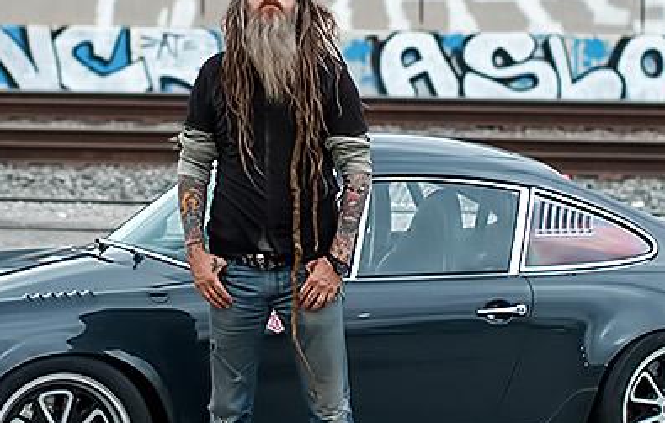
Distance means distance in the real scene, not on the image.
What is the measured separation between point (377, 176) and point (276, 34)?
1.05 m

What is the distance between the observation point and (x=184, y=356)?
587cm

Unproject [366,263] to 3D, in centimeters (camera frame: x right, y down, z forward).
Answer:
(11, 17, 614)

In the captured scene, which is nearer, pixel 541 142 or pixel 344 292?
pixel 344 292

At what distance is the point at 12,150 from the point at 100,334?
11.1m

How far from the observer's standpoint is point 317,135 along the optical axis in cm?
535

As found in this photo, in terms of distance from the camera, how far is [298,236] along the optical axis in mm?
5371

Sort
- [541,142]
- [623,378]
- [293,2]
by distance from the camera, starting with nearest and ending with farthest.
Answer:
[293,2]
[623,378]
[541,142]

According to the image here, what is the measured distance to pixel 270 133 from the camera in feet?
17.5

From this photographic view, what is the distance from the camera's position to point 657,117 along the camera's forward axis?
2017 centimetres

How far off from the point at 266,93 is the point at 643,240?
6.07 feet

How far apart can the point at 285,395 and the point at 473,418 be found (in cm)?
68

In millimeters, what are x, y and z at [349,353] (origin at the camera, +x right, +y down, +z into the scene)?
(54, 455, 5993)

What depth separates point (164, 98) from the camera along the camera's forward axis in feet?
70.2

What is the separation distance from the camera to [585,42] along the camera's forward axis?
23585 millimetres

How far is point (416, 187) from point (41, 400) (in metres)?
1.46

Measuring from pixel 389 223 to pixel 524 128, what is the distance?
13.7 m

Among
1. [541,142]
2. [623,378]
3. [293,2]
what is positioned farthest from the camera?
[541,142]

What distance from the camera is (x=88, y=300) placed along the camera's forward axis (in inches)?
231

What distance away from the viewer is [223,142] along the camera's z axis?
17.8 ft

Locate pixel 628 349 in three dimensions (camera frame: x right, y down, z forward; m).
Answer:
(1.00, 0.47, 6.30)

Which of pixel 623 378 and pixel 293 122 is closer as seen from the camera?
pixel 293 122
